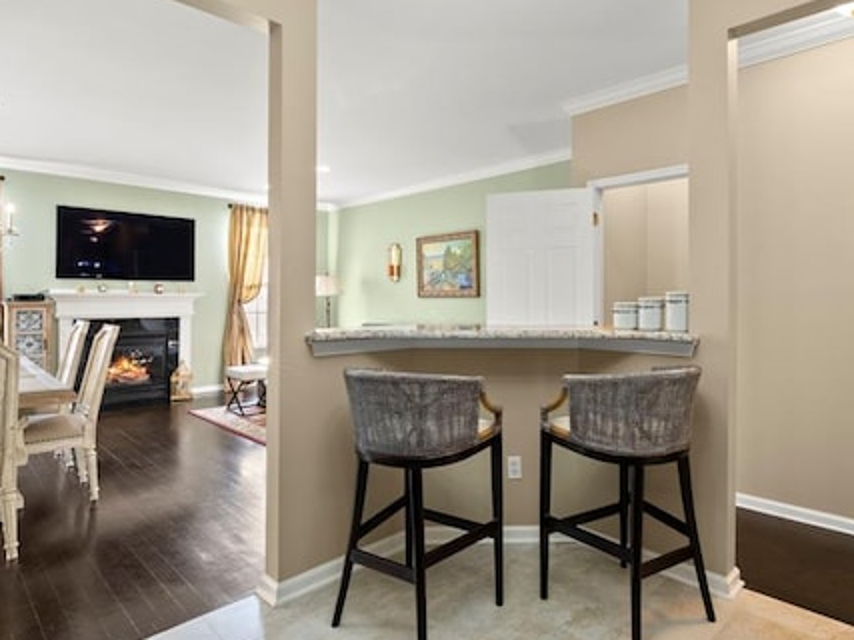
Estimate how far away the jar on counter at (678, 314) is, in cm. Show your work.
Edges: (677, 291), (677, 332)
True size: about 18.5 cm
Size in the image = 332 - 291 = 41 px
Focal length: about 540 px
Distance = focal length * true size / size in the image = 540 * 18.5 / 41 = 243.7 cm
